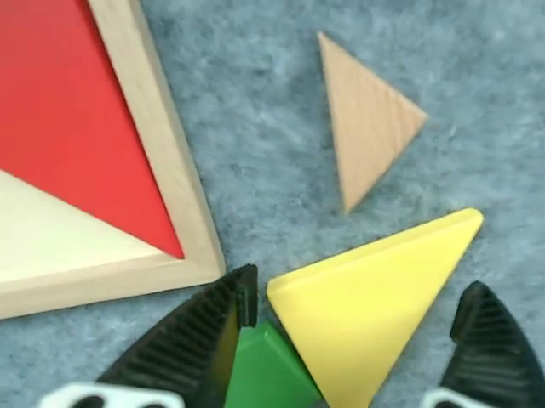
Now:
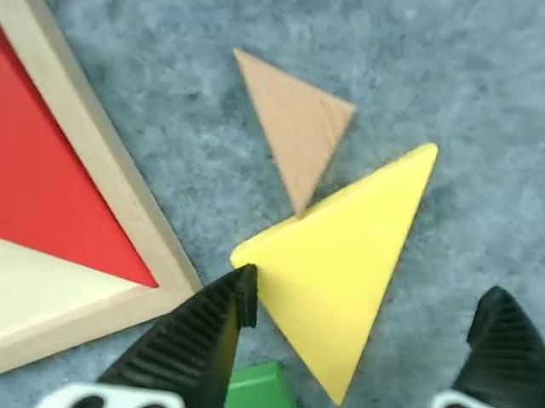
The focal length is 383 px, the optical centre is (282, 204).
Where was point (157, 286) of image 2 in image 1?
[184, 257]
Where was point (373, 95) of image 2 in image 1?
[440, 106]
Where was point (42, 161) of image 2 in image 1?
[90, 108]
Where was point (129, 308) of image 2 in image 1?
[147, 275]
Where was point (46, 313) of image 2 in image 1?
[52, 266]
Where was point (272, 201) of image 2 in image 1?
[316, 192]
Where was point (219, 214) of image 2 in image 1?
[258, 196]
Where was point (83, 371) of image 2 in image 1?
[78, 332]
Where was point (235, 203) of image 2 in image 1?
[276, 188]
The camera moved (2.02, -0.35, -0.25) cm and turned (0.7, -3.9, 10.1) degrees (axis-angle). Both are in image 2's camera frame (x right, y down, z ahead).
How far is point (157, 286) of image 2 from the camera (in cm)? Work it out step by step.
Match in image 1: (184, 257)
Lens distortion: small
Without the rotation = (184, 257) rotated by (-0.7, 3.9, -10.1) degrees = (222, 275)
Disparity in x = 222 − 157 = 65 px
Pixels from centre = 222 − 282 = -60 px
Depth = (focal length × move right − pixels from centre × move ahead) / disparity = (383 × 2.02 − (-60) × (-0.25)) / 65 = (773.66 − 15) / 65 = 758.66 / 65 = 11.7 cm
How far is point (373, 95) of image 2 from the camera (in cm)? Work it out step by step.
Match in image 1: (440, 106)
Lens distortion: small
Without the rotation = (440, 106) rotated by (-0.7, 3.9, -10.1) degrees = (451, 79)
Disparity in x = 451 − 373 = 78 px
Pixels from centre = 451 − 282 = 169 px
Depth = (focal length × move right − pixels from centre × move ahead) / disparity = (383 × 2.02 − 169 × (-0.25)) / 78 = (773.66 − (-42.25)) / 78 = 815.91 / 78 = 10.5 cm
